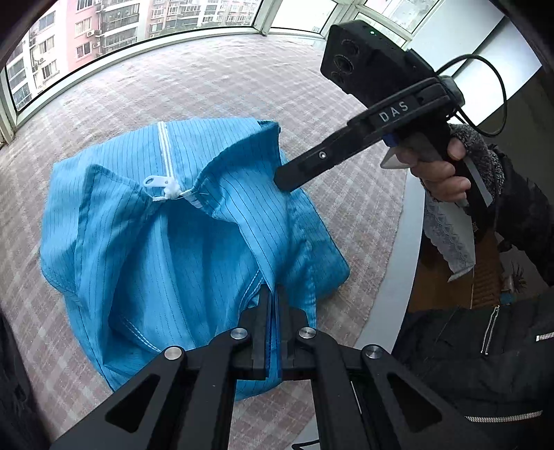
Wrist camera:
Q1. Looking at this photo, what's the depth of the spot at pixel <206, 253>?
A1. Approx. 13.3 centimetres

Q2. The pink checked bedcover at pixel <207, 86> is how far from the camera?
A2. Approx. 27.5 centimetres

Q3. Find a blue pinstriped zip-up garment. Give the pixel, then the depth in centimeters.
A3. <172, 242>, 12.6 centimetres

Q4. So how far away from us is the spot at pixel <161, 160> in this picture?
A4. Approx. 14.0 centimetres

